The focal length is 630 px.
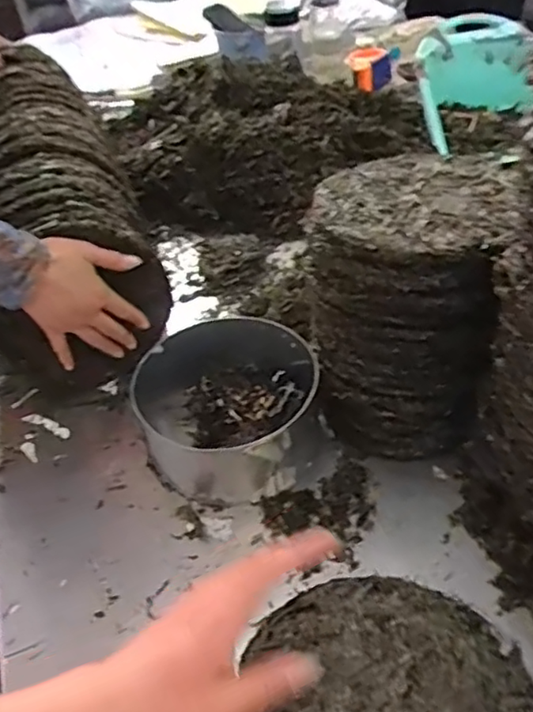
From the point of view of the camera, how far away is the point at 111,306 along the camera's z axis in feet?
2.36

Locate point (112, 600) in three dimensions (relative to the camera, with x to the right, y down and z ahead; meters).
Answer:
(-0.140, 0.222, 0.571)

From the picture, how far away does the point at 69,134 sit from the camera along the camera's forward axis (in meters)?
0.89

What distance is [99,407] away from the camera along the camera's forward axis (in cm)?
76.9

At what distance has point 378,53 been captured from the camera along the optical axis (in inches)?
55.27

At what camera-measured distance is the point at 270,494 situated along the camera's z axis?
0.63m

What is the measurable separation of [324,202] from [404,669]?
1.314ft

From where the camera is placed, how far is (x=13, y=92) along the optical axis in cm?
101.0

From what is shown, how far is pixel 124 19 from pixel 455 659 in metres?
2.15

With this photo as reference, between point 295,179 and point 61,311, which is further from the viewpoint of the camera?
point 295,179

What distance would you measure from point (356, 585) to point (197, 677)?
8.90 inches

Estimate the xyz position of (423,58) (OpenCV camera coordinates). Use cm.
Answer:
(29.3, -55.3, 118.3)

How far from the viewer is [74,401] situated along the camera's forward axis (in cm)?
77.6

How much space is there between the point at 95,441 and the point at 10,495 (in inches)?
4.11

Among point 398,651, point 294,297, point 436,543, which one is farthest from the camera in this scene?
point 294,297

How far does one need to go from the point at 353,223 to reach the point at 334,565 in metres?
0.31

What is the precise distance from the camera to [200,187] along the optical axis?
1.08 m

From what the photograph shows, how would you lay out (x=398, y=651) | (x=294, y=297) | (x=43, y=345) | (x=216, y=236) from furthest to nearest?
1. (x=216, y=236)
2. (x=294, y=297)
3. (x=43, y=345)
4. (x=398, y=651)

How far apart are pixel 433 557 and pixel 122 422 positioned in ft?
1.26

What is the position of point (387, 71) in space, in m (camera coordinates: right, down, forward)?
(0.263, -0.614, 1.376)

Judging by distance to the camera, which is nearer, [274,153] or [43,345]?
[43,345]

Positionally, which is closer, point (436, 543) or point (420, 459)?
point (436, 543)

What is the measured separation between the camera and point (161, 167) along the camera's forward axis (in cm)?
109.6
